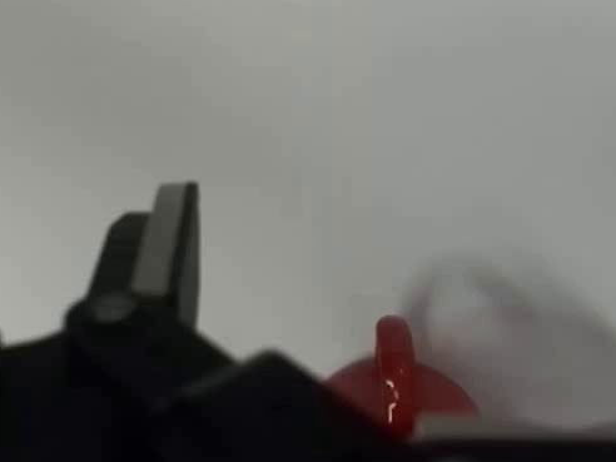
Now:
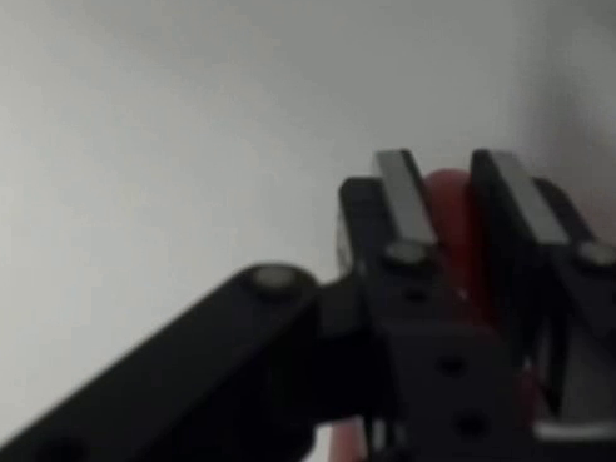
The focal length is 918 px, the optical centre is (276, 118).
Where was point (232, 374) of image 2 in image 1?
on the gripper
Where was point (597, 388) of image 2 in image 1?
on the gripper
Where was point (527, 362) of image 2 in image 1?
on the gripper
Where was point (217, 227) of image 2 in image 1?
hidden
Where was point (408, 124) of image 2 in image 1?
[325, 290]
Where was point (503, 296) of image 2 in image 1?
on the gripper
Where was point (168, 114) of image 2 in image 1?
hidden
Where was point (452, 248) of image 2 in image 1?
on the gripper
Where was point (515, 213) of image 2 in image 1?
on the gripper
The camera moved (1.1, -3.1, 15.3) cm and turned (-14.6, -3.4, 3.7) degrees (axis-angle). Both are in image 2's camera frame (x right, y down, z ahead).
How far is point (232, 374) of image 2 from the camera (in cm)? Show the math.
Match in image 1: it moves with the camera, so can't triangulate
Estimated depth ≈ 10.4 cm
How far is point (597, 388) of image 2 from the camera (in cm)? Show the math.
Match in image 1: it moves with the camera, so can't triangulate
Estimated depth ≈ 10.6 cm
